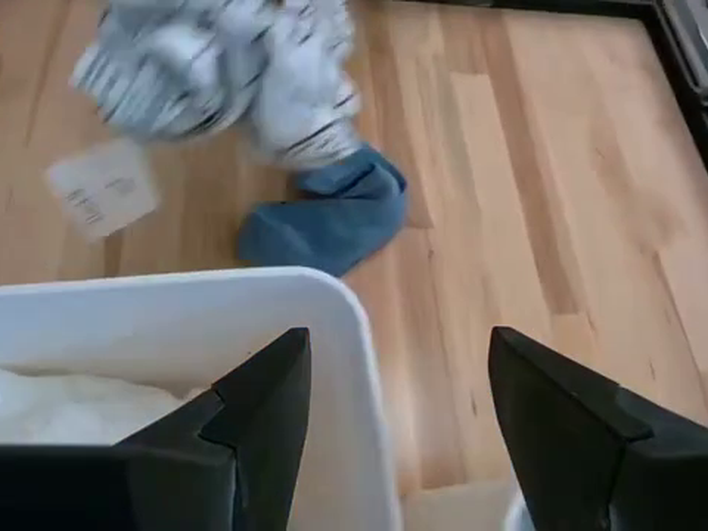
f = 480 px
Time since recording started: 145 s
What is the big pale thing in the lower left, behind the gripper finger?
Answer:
It is a white open-topped bin with something pale and soft inside.
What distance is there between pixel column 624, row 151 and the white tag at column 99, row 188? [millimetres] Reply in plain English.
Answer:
About 509 mm, straight-line.
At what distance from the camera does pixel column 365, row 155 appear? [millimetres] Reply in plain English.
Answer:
Approximately 395 mm.
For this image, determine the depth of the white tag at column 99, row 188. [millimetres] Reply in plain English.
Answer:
The white tag at column 99, row 188 sits about 390 mm away.
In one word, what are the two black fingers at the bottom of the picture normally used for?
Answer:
Gripping
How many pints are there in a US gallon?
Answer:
Eight pints
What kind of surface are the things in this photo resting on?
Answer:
They are resting on a light brown wooden surface made of joined strips.
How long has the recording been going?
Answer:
The recording has been going for 145 seconds.
